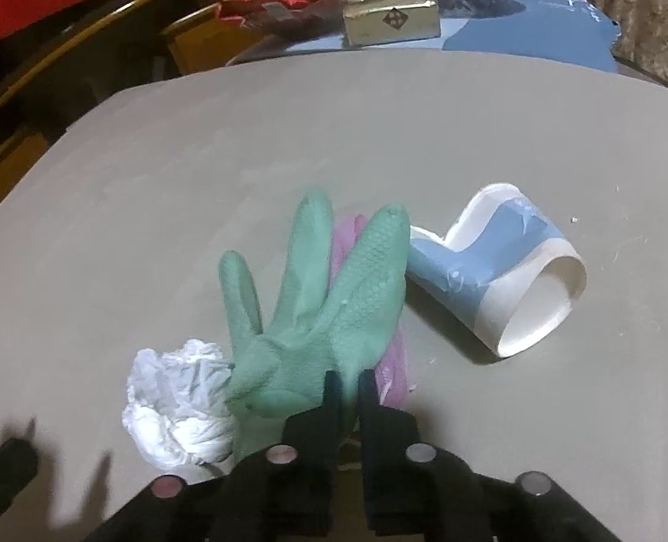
Okay, how far behind pixel (640,450) does pixel (497,202) sit? A rough figure will do.
63 mm
what depth is pixel (625,342) at
A rough figure will do.
126 mm
Could you estimate how far pixel (644,168) is from the camera? A rough figure will do.
184 mm
Does the gap between the lens and pixel (500,307) exceed 300 mm? (Y/N)
N
Checking: how far is pixel (613,185) from my camera right now? A rough figure will do.
181 mm
